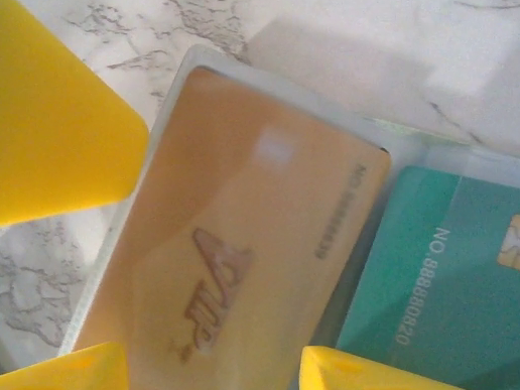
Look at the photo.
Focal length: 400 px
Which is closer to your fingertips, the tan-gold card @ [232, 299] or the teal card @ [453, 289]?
the tan-gold card

